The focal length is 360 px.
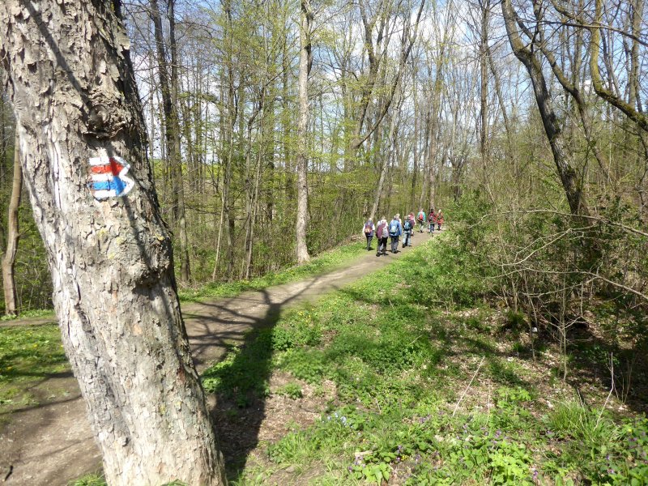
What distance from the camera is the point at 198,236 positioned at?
59.1ft

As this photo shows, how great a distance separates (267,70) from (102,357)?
11.1 m

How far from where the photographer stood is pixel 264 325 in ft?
22.1

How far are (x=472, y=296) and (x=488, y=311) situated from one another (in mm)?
658

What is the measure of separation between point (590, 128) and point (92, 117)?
7.47 metres

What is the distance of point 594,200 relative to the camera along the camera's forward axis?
19.2 ft

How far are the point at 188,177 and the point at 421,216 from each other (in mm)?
12656

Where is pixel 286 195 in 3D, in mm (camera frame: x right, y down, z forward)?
(-1771, -2228, 16734)

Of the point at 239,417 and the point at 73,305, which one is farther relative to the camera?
the point at 239,417

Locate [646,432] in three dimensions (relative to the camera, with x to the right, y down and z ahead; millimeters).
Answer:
(2932, 1725, 3232)

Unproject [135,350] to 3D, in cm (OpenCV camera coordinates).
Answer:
(-121, 69, 228)

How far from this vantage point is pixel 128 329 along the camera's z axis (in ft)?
7.39

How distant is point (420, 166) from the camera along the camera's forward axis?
34.0 metres

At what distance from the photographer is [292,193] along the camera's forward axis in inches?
677

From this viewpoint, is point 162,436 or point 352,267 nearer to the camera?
point 162,436

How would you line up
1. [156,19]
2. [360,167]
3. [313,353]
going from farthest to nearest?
[360,167]
[156,19]
[313,353]

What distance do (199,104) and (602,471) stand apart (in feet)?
44.2

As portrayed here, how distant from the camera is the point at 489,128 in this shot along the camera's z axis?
62.2ft

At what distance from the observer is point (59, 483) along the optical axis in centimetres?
313

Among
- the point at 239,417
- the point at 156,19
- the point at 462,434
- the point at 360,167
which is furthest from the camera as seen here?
the point at 360,167

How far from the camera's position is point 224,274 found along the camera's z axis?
589 inches

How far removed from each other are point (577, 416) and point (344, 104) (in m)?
17.7

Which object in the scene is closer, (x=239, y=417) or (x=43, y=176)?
(x=43, y=176)
